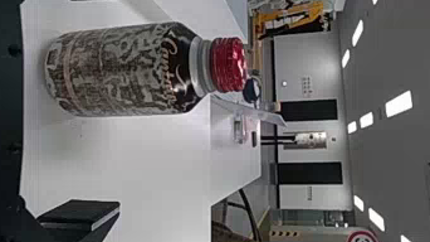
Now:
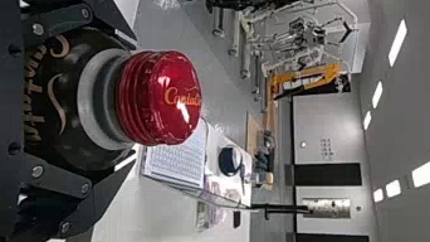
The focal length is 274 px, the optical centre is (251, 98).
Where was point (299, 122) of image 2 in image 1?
[281, 62]
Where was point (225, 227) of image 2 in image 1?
[248, 145]
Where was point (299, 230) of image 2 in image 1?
[280, 160]
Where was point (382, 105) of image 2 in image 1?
[362, 43]
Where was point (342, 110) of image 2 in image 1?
[321, 49]
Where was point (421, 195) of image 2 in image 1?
[392, 124]
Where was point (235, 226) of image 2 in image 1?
[253, 145]
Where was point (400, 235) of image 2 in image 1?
[370, 158]
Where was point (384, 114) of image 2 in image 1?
[363, 52]
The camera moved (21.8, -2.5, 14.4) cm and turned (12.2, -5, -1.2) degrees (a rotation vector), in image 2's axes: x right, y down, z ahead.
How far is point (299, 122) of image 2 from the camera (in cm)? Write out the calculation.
In image 1: (281, 62)
Lens distortion: small
With the camera's turn undone = (281, 62) rotated by (-12.2, 5, 1.2) degrees = (306, 121)
Shift in x = 306 − 299 = 7 px, too small to triangulate
Depth by eye ≈ 911.9 cm
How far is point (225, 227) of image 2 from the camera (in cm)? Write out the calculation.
In image 1: (248, 145)
Lens distortion: small
With the camera's turn undone = (248, 145) rotated by (-12.2, 5, 1.2) degrees = (271, 209)
Shift in x = 271 − 225 = 46 px
Pixels from centre = 271 − 251 = 20 px
Depth = (focal length × move right − pixels from centre × move ahead) ÷ shift = (274 × 21.8 − 20 × 14.4) ÷ 46 = (5973.2 − 288) ÷ 46 = 5685.2 ÷ 46 = 123.6 cm
